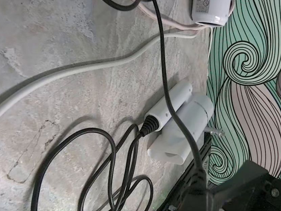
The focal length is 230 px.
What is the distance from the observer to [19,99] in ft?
0.679

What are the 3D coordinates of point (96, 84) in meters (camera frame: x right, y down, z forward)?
(-0.047, -0.023, 0.280)

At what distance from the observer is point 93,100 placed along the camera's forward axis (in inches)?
11.05

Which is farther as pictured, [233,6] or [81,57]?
[233,6]

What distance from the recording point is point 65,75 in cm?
23.9

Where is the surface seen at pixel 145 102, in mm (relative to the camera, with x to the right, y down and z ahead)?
(11, -4, 368)

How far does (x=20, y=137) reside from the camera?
0.726 ft

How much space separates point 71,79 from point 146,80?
0.134 metres

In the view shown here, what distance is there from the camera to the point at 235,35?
1.896ft

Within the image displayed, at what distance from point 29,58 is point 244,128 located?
0.600 meters

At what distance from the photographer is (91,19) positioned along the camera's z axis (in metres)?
0.255

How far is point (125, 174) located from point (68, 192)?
0.071 m

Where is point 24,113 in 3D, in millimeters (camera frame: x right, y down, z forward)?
(-95, 6, 220)

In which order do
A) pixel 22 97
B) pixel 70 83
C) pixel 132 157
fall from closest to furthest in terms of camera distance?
pixel 22 97 < pixel 70 83 < pixel 132 157

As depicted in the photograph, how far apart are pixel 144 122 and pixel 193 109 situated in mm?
110

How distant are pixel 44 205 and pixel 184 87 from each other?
0.885ft

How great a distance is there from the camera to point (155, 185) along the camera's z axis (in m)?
0.444

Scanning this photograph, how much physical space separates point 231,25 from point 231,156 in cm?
38.8

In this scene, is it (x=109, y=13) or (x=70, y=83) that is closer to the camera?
(x=70, y=83)

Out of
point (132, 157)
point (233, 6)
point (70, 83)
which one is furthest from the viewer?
point (233, 6)

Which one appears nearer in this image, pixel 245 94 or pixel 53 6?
pixel 53 6

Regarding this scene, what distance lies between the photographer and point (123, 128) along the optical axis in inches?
13.14

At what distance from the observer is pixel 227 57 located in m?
0.609
